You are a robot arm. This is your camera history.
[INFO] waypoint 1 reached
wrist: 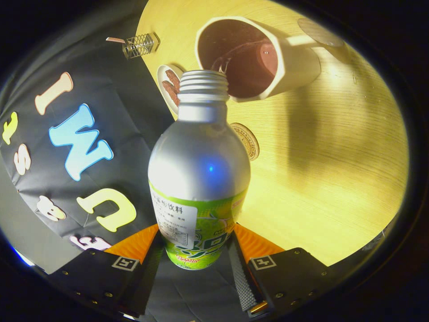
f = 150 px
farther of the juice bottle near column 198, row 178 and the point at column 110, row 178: point at column 110, row 178
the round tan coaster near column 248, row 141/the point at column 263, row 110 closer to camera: point at column 263, row 110
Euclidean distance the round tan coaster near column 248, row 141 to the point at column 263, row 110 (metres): 0.098
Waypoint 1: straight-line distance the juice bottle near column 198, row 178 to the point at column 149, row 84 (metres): 0.744
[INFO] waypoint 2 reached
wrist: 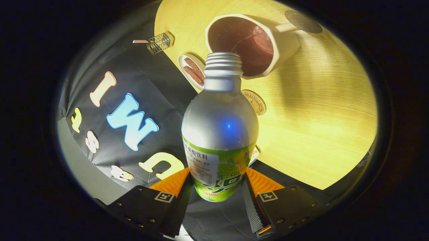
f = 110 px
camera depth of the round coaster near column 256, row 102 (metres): 0.300
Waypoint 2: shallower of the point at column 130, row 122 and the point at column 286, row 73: point at column 286, row 73
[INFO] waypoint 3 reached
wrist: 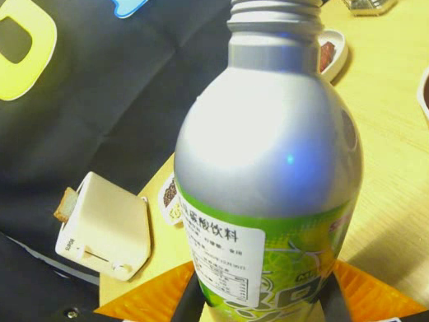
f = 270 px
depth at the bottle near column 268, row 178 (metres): 0.067
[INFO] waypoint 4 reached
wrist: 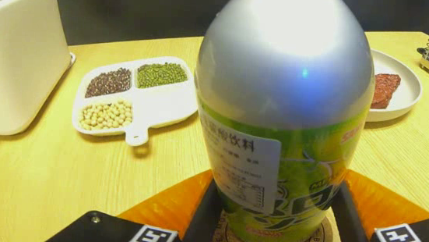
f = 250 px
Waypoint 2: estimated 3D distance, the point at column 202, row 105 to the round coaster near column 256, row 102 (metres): 0.264
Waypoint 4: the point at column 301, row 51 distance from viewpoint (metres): 0.062
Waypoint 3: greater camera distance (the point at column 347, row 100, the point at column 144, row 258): point at column 144, row 258
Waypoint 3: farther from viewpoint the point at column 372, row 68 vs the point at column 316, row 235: point at column 372, row 68
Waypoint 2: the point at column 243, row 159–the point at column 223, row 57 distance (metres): 0.090
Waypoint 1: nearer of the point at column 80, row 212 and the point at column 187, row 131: point at column 187, row 131
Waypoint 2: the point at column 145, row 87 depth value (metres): 0.568
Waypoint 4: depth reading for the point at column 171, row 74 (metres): 0.354
